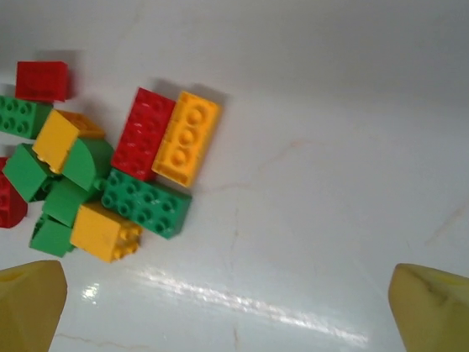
- Is the list [the yellow brick near <63, 127>, the yellow-orange lego near <194, 118>] already sorted by image x from smallest to largest, with x growing rightward? Format: JSON
- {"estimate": "yes"}
- Would pulling the yellow brick near <63, 127> toward the yellow-orange lego near <194, 118> mean dragging it to the right in the image? Format: JSON
- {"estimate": "yes"}
